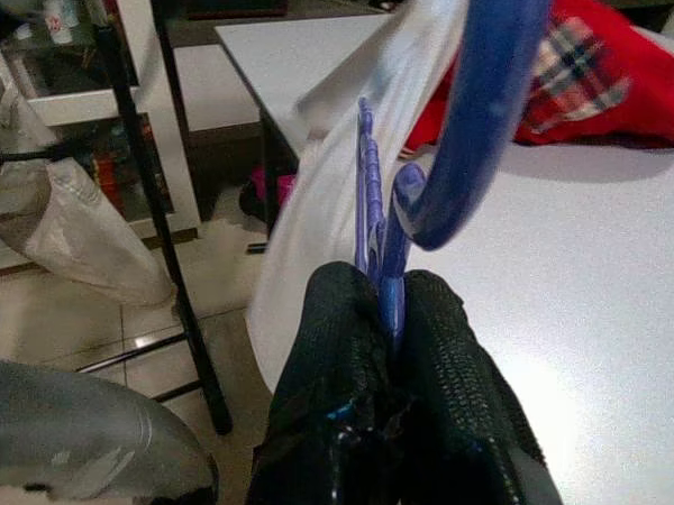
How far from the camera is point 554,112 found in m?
0.38

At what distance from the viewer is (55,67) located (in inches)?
35.47

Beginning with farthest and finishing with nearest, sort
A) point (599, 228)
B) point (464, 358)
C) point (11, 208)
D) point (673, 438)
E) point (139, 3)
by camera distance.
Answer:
point (139, 3)
point (11, 208)
point (599, 228)
point (673, 438)
point (464, 358)

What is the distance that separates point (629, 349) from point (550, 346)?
0.153 feet

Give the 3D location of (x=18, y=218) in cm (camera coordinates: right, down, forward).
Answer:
(-38.9, -4.2, 55.6)

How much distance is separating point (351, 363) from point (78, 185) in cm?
59.0

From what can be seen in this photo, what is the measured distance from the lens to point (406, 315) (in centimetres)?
7.7

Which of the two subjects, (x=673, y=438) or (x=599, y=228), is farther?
(x=599, y=228)

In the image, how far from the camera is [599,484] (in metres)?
0.21

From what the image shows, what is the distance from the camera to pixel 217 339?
1.05m

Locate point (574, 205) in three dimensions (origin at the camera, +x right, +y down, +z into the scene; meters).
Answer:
(0.188, -0.036, 0.354)

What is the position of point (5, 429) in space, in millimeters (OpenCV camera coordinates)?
(-254, 136, 353)

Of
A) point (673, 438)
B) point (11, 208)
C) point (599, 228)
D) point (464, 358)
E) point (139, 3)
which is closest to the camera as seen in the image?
point (464, 358)

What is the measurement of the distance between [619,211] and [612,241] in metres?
0.04

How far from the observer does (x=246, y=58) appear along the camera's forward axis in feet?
1.97

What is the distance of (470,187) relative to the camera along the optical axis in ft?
0.17

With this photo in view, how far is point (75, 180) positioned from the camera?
0.55 m

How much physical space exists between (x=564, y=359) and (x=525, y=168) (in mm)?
187

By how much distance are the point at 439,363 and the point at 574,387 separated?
226 millimetres

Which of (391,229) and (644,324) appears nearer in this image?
(391,229)

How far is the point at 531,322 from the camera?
28.1cm

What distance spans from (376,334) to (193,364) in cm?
98.7

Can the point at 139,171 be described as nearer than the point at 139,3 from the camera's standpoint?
Yes
